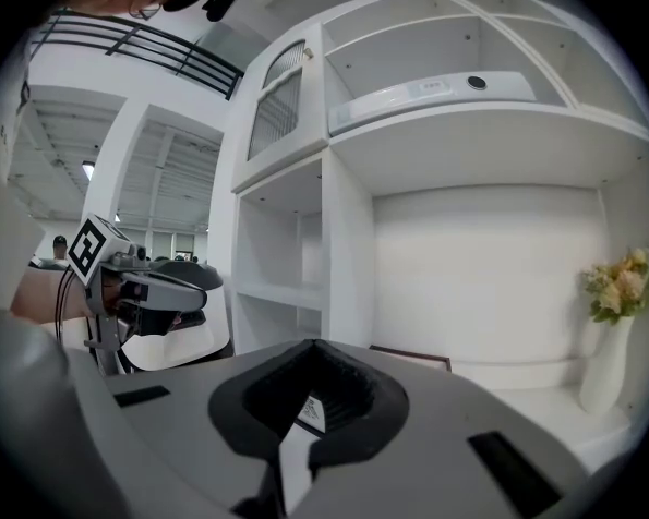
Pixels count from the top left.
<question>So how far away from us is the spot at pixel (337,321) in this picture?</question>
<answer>10 inches</answer>
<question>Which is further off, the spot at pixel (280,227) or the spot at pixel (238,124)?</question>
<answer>The spot at pixel (238,124)</answer>
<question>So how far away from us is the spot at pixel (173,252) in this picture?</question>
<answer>150 inches</answer>
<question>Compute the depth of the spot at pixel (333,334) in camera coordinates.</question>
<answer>9 inches</answer>
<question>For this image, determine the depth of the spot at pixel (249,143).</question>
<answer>14 inches</answer>
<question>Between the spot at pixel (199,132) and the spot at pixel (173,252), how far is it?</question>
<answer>167 inches</answer>
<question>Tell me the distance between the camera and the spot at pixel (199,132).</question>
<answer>47 inches</answer>
